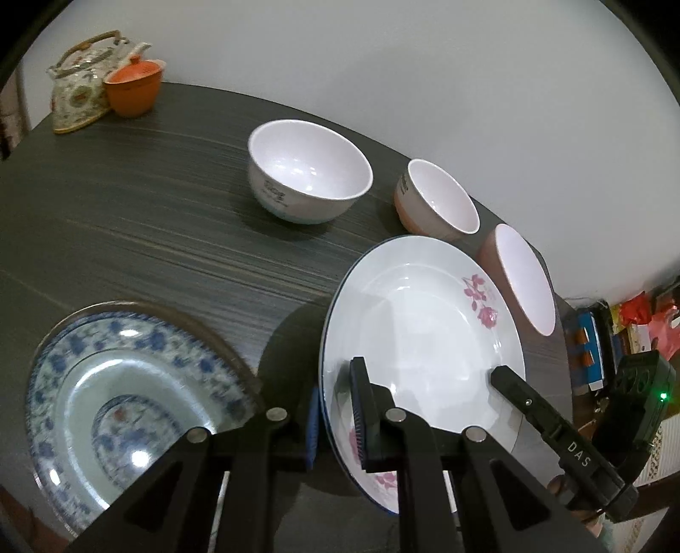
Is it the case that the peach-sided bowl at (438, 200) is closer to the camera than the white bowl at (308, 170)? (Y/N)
N
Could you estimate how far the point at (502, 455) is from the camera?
Roughly 0.053 m.
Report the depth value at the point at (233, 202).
It's 0.209 m away.
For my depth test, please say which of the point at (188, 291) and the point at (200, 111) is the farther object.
It would be the point at (200, 111).
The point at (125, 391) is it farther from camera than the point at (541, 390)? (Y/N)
N
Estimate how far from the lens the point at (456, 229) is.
The depth is 0.227 m.
